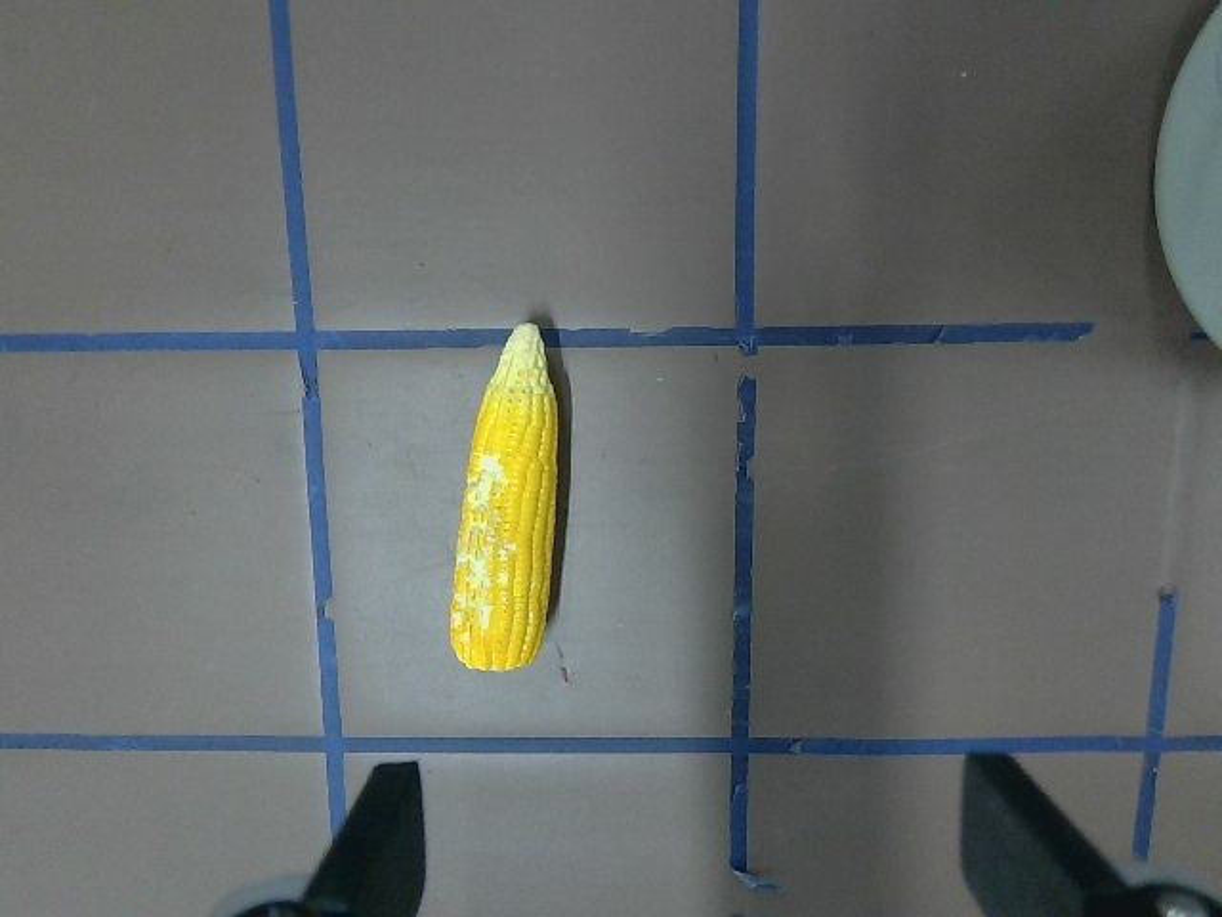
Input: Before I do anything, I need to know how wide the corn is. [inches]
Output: 1.9 in
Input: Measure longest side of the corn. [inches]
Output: 7.3 in
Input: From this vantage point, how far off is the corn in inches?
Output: 18.2 in
